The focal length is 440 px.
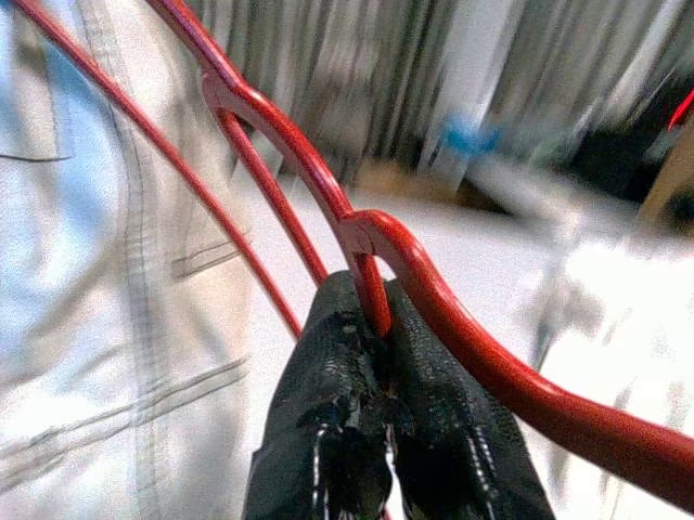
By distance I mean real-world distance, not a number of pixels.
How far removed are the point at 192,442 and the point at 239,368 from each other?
0.061 m

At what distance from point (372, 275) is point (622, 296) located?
483mm

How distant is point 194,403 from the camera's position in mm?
310

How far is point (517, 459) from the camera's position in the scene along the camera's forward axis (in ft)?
0.186

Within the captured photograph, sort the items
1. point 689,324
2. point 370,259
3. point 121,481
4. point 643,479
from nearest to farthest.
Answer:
point 643,479 → point 370,259 → point 121,481 → point 689,324

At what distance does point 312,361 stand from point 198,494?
0.250 meters

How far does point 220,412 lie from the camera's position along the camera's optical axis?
1.019 ft

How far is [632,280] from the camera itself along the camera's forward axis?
0.472m

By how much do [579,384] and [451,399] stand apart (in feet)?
1.344

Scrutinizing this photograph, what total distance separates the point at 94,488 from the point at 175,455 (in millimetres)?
46

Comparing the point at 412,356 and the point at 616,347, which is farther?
the point at 616,347

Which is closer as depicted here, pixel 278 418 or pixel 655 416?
pixel 278 418

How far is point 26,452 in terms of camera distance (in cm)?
25.8

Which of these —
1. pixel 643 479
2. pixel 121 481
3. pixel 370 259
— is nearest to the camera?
pixel 643 479

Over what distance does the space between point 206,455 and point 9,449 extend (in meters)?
0.113

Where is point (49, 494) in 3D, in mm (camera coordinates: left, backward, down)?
(169, -243, 134)

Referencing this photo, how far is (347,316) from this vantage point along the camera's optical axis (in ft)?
0.237

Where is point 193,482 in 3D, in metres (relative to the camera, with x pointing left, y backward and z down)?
(0.096, -0.268, 0.140)

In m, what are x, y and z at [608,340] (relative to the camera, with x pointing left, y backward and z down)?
(-0.260, -0.431, 0.084)

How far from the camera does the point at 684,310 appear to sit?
42.3 centimetres

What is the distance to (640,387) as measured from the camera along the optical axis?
36.8cm

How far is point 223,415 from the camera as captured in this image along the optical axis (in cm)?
31.0
